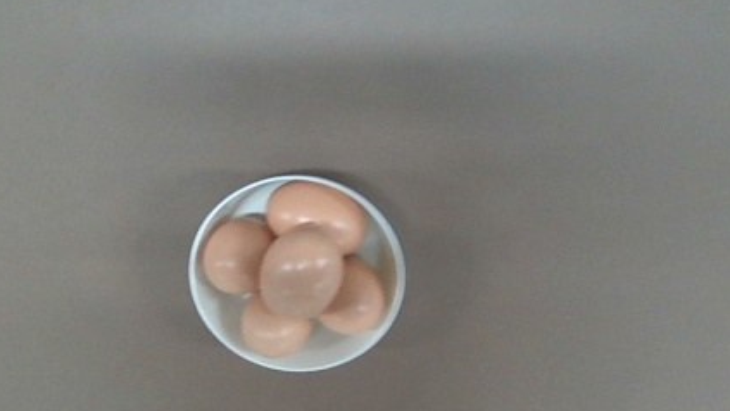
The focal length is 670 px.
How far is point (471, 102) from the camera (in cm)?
37.9
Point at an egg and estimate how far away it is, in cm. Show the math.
Position in the image: (302, 201)
Edge pixels: (268, 200), (366, 228)
Apparent span = √((366 − 268)² + (228 − 200)²) = 102 px
True span ≈ 5.7 cm
Depth = focal length × true span / apparent span = 670 × 5.7 / 102 = 37.4 cm
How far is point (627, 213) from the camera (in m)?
0.402
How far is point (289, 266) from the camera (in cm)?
36.1
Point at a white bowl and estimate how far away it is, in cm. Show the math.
Position in the image: (327, 351)
Edge pixels: (188, 273), (404, 273)
Apparent span = 404 − 188 = 216 px
True span ≈ 12.5 cm
Depth = focal length × true span / apparent span = 670 × 12.5 / 216 = 38.8 cm
